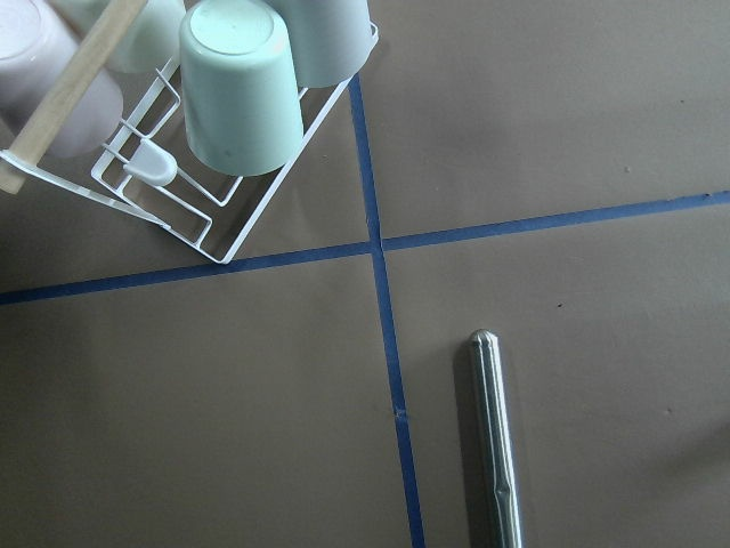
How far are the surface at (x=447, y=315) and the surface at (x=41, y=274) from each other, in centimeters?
The distance is about 33.1 cm.

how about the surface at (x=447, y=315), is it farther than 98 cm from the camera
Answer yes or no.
No

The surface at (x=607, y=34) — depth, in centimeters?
Roughly 42.8 cm from the viewpoint.

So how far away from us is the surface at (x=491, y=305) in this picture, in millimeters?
419 mm, roughly.

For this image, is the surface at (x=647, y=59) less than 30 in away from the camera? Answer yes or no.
Yes

